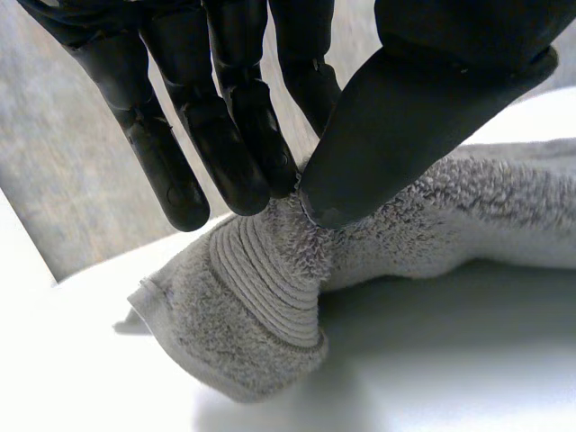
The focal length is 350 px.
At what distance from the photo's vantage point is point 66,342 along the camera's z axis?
41.7 centimetres

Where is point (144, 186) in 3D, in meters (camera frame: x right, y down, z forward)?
(-0.286, -0.064, 0.699)

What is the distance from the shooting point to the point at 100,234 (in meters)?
0.699

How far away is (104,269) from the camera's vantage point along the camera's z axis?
0.658m

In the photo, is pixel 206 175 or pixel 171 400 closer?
pixel 171 400

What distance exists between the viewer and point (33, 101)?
62.3cm

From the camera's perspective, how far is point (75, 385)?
31.9cm

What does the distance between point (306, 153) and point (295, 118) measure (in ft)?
0.253

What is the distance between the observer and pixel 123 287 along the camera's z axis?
526 millimetres

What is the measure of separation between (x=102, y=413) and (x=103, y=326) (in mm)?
177

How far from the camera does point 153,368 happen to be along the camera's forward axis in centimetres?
30.0

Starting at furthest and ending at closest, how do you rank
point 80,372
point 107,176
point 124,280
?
point 107,176 → point 124,280 → point 80,372

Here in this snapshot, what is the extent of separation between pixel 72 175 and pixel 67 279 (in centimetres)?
20.1

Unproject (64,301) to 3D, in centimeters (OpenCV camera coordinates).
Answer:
(-36.3, 13.3, 56.6)

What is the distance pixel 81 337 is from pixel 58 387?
0.094 metres

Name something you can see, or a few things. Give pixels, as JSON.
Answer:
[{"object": "towel", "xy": [271, 307]}]

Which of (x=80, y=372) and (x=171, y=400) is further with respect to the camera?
(x=80, y=372)

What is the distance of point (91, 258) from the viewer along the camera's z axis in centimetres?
70.5
